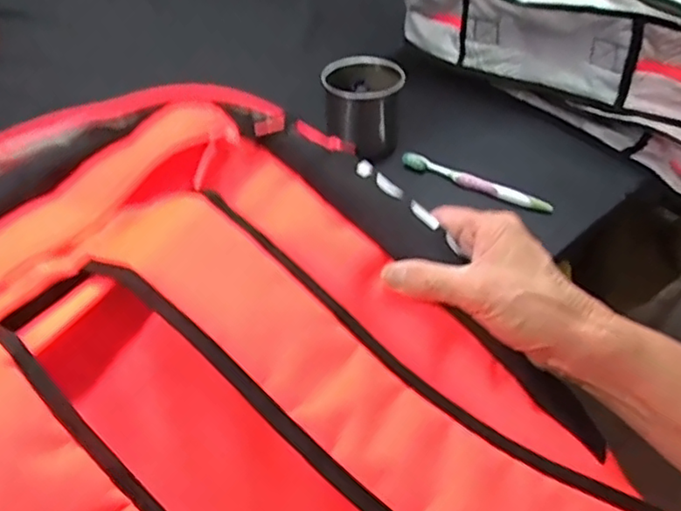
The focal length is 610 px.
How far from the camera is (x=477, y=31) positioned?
2.852 feet

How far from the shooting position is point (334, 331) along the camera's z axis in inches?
13.91

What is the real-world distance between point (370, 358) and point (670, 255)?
101.8 centimetres

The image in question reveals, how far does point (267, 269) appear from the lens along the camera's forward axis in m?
0.362

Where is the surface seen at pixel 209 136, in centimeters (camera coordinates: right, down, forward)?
(-9.0, -8.1, 41.3)

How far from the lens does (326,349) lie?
35.0cm

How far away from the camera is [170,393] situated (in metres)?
0.348

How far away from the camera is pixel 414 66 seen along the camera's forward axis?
3.071ft

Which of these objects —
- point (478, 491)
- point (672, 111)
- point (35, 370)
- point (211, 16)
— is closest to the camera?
point (35, 370)

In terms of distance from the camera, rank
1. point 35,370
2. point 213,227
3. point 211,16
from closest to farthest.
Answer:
1. point 35,370
2. point 213,227
3. point 211,16

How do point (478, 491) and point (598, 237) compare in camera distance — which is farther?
point (598, 237)

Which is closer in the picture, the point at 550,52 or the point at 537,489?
the point at 537,489

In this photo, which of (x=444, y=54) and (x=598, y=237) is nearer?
(x=444, y=54)

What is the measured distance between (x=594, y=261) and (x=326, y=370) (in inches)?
41.20

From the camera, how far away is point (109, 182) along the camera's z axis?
39.7 centimetres

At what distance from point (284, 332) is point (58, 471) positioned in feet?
0.448

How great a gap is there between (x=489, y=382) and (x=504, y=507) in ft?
0.232

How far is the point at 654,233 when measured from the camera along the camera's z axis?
113.7cm

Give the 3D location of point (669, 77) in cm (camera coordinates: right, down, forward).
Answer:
(38.1, -20.7, 73.8)

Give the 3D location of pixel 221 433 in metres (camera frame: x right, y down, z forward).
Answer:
(-0.070, 0.104, 0.353)

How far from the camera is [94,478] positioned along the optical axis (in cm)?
28.1

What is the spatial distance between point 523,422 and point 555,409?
24 millimetres

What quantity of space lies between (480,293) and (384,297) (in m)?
0.062
